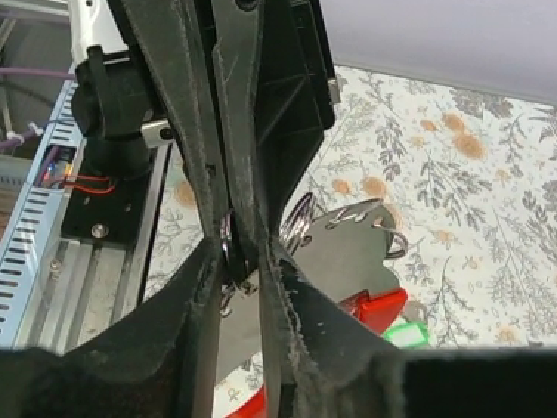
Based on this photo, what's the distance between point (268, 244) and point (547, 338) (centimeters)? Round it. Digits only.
52
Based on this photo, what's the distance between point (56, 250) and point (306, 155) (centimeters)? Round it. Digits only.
38
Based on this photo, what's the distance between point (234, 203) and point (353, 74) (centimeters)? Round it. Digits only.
64
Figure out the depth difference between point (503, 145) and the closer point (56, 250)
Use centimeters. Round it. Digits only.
23
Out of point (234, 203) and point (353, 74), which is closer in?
point (234, 203)
